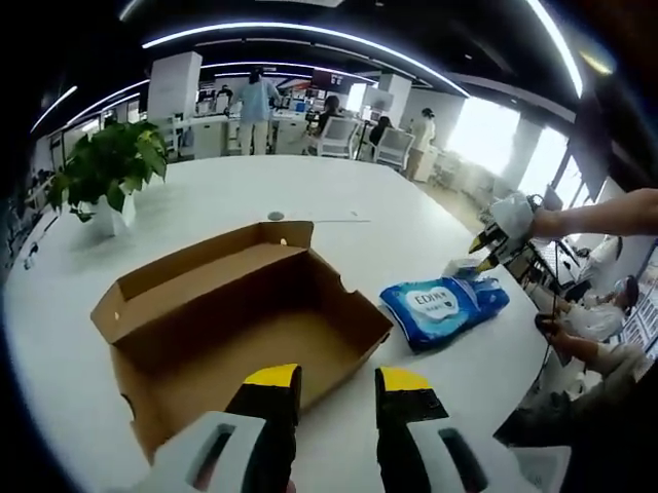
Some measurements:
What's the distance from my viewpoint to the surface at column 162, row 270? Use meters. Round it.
It's roughly 0.27 meters from the lens.
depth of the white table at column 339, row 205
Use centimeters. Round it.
Estimated at 60 centimeters.
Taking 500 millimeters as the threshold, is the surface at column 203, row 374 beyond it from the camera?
no
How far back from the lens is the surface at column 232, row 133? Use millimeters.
About 2441 millimeters from the camera.
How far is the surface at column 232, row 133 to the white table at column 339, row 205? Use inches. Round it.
119 inches
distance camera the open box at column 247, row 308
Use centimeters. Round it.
Looks like 27 centimeters.
